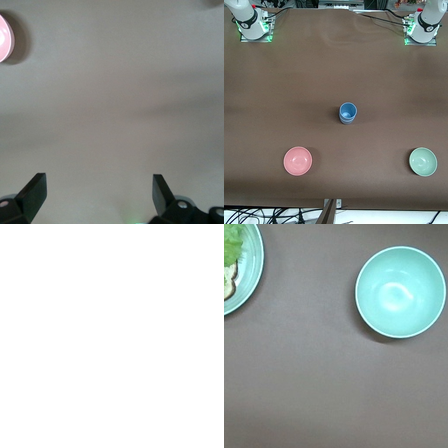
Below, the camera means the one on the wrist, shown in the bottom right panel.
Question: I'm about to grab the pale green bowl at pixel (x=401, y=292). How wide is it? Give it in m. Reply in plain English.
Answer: The width of the pale green bowl at pixel (x=401, y=292) is 0.136 metres.

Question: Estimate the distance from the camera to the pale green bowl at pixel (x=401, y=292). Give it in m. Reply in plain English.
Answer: The estimated depth of the pale green bowl at pixel (x=401, y=292) from the camera is 0.535 metres.

